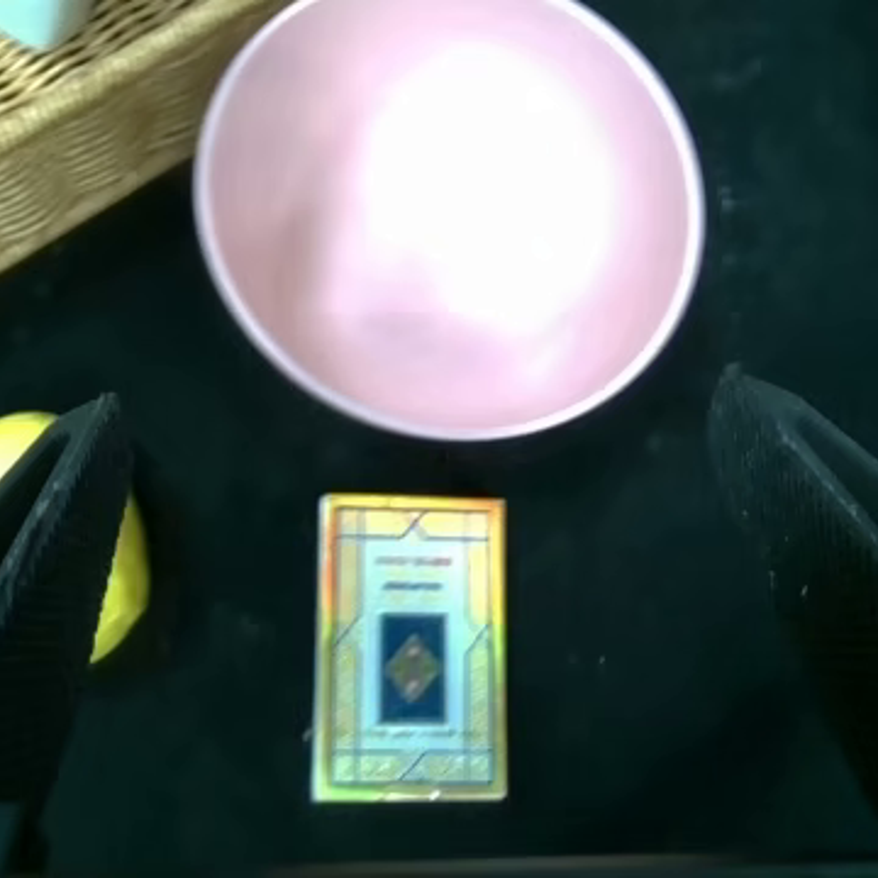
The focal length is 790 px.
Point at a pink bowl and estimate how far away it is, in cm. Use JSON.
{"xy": [449, 174], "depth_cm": 29.0}
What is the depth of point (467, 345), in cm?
28.2
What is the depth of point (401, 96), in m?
0.276
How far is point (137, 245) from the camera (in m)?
0.289
